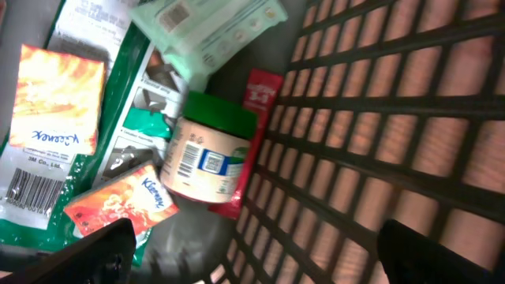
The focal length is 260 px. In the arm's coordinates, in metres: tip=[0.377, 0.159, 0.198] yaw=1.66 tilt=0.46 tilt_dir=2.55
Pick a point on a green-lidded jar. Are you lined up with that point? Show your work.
Green-lidded jar: pixel (215, 132)
Going straight down, the gripper lands at: (209, 170)
Error right in the picture ≈ 0.004 m
Error up in the picture ≈ 0.030 m
Picture right, in the arm's axes = (cos(yaw), sin(yaw)) = (cos(1.66), sin(1.66)) = (-0.089, 0.996)
Picture up, in the arm's axes = (-sin(yaw), cos(yaw)) = (-0.996, -0.089)
Move = error right × picture right + error up × picture up = 0.004 × (-0.089, 0.996) + 0.030 × (-0.996, -0.089) = (-0.030, 0.001) m
Goal = tip + move = (0.377, 0.159) + (-0.030, 0.001) = (0.347, 0.160) m
Distance to move = √((-0.030)² + 0.001²) = 0.030 m
Lined up (within 0.02 m)? 0.030 ≥ 0.02, so no
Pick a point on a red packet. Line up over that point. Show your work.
Red packet: pixel (265, 82)
Going straight down, the gripper lands at: (209, 170)
Error right in the picture ≈ 0.065 m
Error up in the picture ≈ 0.078 m
Picture right, in the arm's axes = (cos(yaw), sin(yaw)) = (cos(1.66), sin(1.66)) = (-0.089, 0.996)
Picture up, in the arm's axes = (-sin(yaw), cos(yaw)) = (-0.996, -0.089)
Move = error right × picture right + error up × picture up = 0.065 × (-0.089, 0.996) + 0.078 × (-0.996, -0.089) = (-0.083, 0.058) m
Goal = tip + move = (0.377, 0.159) + (-0.083, 0.058) = (0.294, 0.217) m
Distance to move = √((-0.083)² + 0.058²) = 0.101 m
Lined up to begin with (within 0.02 m)? 0.101 ≥ 0.02, so no
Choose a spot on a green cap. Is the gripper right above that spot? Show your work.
Green cap: pixel (209, 110)
Going straight down, the gripper lands at: (209, 170)
Error right in the picture ≈ 0.000 m
Error up in the picture ≈ 0.047 m
Picture right, in the arm's axes = (cos(yaw), sin(yaw)) = (cos(1.66), sin(1.66)) = (-0.089, 0.996)
Picture up, in the arm's axes = (-sin(yaw), cos(yaw)) = (-0.996, -0.089)
Move = error right × picture right + error up × picture up = 0.000 × (-0.089, 0.996) + 0.047 × (-0.996, -0.089) = (-0.047, -0.004) m
Goal = tip + move = (0.377, 0.159) + (-0.047, -0.004) = (0.330, 0.155) m
Distance to move = √((-0.047)² + (-0.004)²) = 0.047 m
Lined up (within 0.02 m)? 0.047 ≥ 0.02, so no
